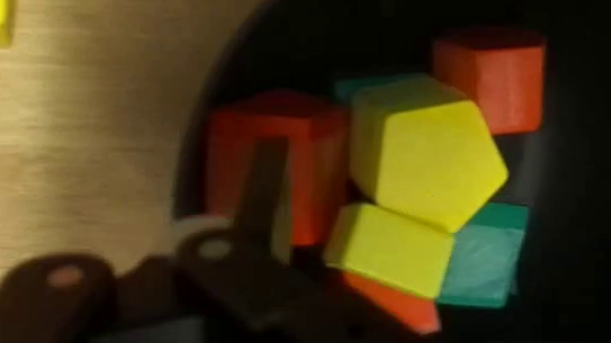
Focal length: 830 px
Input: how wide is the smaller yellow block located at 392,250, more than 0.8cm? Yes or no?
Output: Yes.
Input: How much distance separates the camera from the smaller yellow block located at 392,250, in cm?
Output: The smaller yellow block located at 392,250 sits about 22.1cm away.
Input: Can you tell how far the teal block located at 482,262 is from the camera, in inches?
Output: Roughly 9.7in.
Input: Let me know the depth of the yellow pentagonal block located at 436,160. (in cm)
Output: It's 22.4cm away.
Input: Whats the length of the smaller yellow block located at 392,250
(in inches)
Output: It's about 1.3in long.
